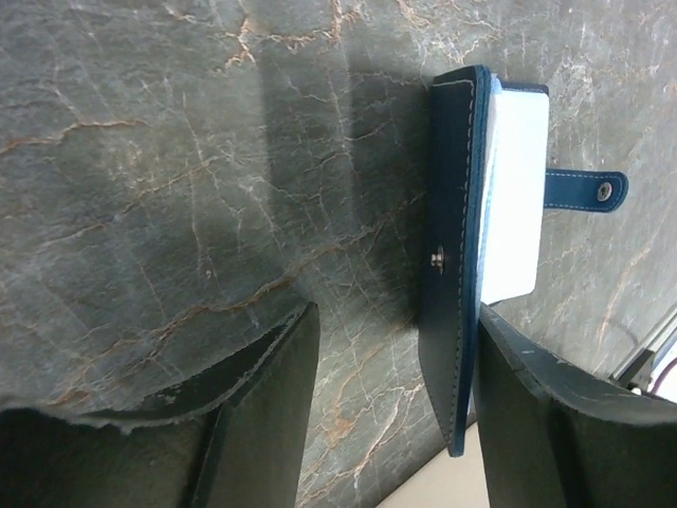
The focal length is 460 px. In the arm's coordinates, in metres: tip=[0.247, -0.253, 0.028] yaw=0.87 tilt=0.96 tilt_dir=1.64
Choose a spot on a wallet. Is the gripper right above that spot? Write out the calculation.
Wallet: at (512, 193)
Spot straight below the gripper: (348, 296)
Error right in the picture ≈ 0.072 m
Error up in the picture ≈ 0.031 m
Picture right, in the arm's axes = (cos(yaw), sin(yaw)) = (cos(0.87), sin(0.87)) = (0.645, 0.764)
Picture up, in the arm's axes = (-sin(yaw), cos(yaw)) = (-0.764, 0.645)
Move = error right × picture right + error up × picture up = 0.072 × (0.645, 0.764) + 0.031 × (-0.764, 0.645) = (0.023, 0.075) m
New position = tip + move = (0.247, -0.253) + (0.023, 0.075) = (0.270, -0.178) m
Length of the move = √(0.023² + 0.075²) = 0.078 m
Lined up (within 0.02 m)? 0.078 ≥ 0.02, so no
